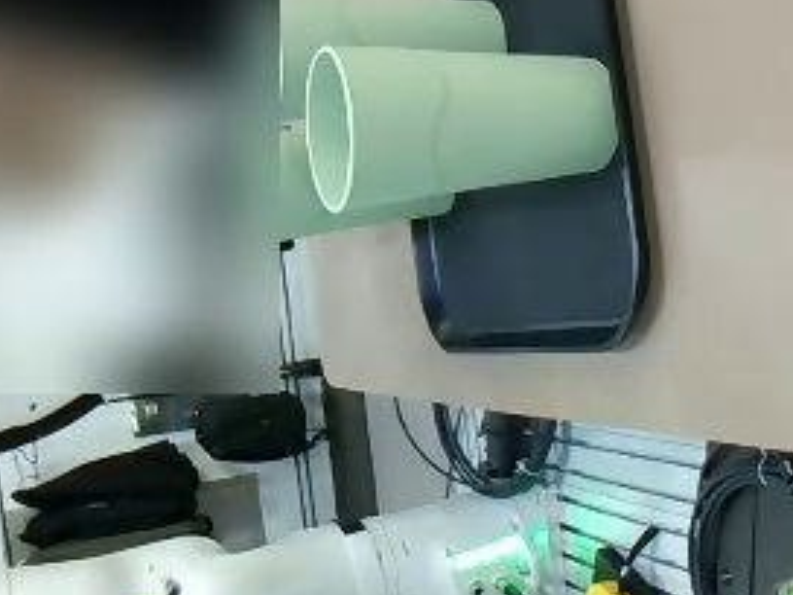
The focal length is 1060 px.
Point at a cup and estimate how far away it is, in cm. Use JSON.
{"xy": [409, 126], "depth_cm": 51.4}
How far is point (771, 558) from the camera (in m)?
0.704
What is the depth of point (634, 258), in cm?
55.7
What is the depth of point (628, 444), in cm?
90.2
